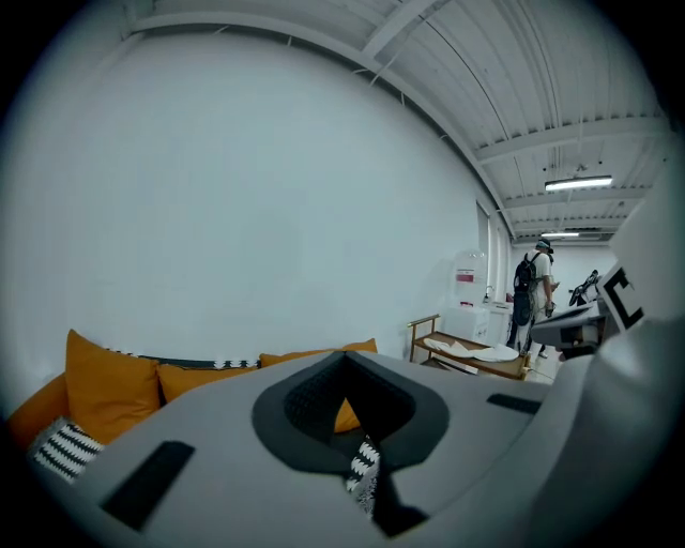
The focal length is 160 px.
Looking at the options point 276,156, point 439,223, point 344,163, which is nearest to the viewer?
point 276,156

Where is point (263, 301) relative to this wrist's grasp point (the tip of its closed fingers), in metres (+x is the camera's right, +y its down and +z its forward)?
(-0.337, 0.062, 0.501)

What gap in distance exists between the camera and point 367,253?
2.844 ft

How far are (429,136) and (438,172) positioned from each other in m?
0.447

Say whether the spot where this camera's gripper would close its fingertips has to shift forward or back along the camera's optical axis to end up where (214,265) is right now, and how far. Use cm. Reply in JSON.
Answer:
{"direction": "forward", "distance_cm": 40.1}

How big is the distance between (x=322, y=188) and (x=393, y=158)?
25.23 inches

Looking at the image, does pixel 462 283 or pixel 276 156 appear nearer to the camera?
pixel 276 156

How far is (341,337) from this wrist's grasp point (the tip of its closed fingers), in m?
0.747

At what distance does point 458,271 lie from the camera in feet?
3.956

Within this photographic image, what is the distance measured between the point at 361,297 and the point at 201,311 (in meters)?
0.728

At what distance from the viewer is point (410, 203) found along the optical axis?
3.448 ft

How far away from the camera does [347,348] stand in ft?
2.281

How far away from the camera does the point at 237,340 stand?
0.552 metres

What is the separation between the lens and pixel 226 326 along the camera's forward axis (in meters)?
0.532

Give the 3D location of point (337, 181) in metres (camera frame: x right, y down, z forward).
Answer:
(-0.039, -0.470, 0.766)

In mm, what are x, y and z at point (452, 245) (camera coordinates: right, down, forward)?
(1017, -260, 1368)

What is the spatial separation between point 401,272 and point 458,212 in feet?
3.820

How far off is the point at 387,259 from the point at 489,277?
3009 mm

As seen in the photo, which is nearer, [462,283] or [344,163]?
[344,163]

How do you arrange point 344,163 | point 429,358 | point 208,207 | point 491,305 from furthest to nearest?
point 491,305 → point 429,358 → point 344,163 → point 208,207

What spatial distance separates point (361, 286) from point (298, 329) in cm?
38.4

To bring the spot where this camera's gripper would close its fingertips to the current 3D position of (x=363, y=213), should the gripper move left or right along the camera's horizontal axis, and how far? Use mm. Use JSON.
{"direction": "right", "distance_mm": 91}

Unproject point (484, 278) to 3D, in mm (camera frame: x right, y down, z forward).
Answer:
(1135, 49, 1083)

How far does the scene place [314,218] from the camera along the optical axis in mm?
712

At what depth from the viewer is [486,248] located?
2.261 metres

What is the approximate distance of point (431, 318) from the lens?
41.51 inches

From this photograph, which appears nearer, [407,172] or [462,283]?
[407,172]
